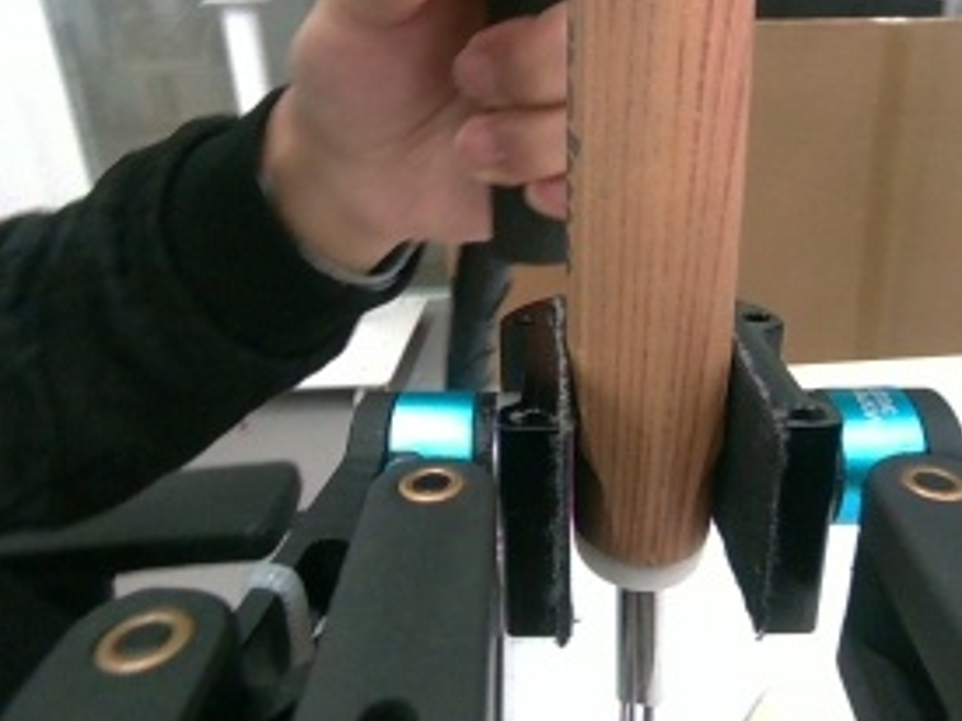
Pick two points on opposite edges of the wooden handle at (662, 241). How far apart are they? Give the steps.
Real size ≈ 1.8 cm
Edges: (571, 237), (735, 245)
Apparent size = √((735 − 571)² + (245 − 237)²) = 164 px
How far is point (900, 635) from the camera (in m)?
0.067
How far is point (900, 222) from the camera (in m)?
1.809
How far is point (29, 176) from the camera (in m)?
1.984
